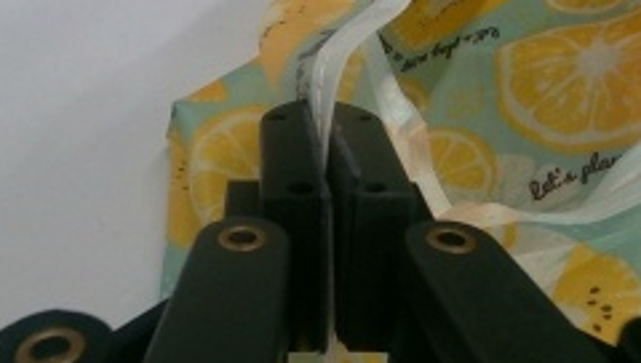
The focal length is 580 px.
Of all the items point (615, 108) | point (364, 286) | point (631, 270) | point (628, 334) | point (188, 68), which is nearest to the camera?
point (628, 334)

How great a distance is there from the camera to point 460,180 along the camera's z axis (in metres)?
0.164

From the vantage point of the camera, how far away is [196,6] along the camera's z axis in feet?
0.699

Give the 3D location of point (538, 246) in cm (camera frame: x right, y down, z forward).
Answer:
(4.8, 1.4, 13.3)

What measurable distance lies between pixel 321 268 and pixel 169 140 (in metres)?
0.108

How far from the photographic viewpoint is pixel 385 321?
87mm

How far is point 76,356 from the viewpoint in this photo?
5.9 cm

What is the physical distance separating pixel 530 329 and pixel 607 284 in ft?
0.250

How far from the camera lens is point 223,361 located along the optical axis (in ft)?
0.186

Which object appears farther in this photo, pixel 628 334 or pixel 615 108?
pixel 615 108

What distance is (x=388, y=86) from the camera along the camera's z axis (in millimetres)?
132

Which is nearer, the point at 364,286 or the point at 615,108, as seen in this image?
the point at 364,286

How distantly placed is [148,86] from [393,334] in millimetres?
139

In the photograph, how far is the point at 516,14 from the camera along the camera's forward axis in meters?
0.184

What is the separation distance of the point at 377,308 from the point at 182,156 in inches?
3.89

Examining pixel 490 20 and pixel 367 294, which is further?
pixel 490 20

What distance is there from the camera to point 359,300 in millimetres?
87

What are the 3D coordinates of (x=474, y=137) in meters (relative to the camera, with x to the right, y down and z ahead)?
(0.043, -0.013, 0.169)

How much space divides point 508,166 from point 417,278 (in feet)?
0.313

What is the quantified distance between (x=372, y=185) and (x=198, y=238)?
0.027m

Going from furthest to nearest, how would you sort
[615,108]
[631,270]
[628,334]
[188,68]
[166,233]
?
[188,68], [166,233], [615,108], [631,270], [628,334]

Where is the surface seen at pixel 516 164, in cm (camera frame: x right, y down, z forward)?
(5.1, -0.5, 15.7)

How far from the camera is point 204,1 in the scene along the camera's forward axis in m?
0.215
